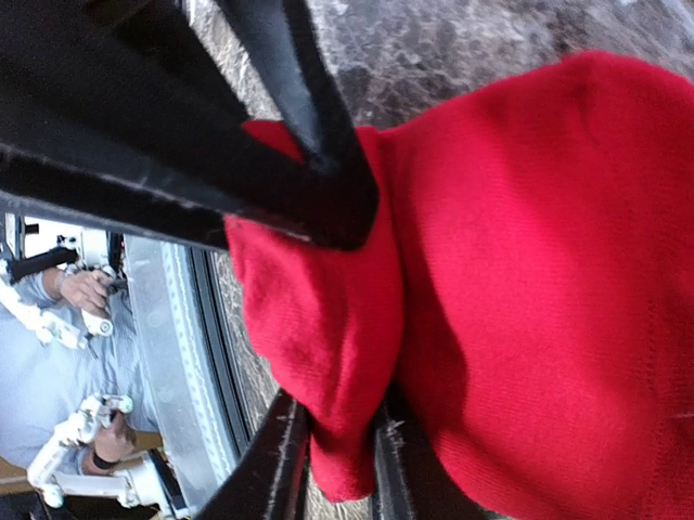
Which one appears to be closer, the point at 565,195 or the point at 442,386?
the point at 565,195

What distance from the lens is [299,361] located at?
2.64 inches

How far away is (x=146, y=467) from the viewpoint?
751mm

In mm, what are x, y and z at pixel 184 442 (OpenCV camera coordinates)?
(-170, 204, 361)

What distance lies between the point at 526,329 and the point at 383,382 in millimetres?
29

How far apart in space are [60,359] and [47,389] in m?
0.089

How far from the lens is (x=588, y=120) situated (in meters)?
0.044

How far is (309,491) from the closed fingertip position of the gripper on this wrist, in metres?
0.092

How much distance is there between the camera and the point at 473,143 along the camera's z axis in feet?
0.193

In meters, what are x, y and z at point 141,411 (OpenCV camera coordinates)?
(-0.502, 0.387, 0.816)

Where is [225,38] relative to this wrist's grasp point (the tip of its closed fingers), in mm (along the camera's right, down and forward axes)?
(-58, -144, 80)

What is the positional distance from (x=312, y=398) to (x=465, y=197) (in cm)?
4.6

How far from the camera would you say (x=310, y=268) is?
0.213 feet

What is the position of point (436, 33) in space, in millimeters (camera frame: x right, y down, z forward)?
(22, -50, 69)

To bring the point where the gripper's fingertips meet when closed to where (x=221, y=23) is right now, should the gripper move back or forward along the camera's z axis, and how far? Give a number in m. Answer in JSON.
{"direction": "forward", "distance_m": 0.084}

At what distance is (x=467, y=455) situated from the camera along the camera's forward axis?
6.6 centimetres

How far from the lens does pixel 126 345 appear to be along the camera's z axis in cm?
85.3

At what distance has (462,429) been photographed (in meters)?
0.066

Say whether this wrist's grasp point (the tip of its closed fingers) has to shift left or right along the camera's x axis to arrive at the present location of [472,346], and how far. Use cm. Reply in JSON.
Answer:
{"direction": "right", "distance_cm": 2.4}

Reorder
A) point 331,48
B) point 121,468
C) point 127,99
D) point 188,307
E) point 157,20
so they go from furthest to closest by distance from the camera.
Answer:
point 121,468 > point 188,307 > point 331,48 > point 157,20 > point 127,99

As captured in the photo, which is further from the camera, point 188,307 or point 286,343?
point 188,307

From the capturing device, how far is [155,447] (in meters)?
0.801

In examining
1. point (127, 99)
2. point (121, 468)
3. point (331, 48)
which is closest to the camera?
point (127, 99)

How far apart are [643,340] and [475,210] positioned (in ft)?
0.116

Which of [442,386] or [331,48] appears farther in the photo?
[331,48]

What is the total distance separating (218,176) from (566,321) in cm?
5.5

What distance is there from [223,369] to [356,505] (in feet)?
0.395
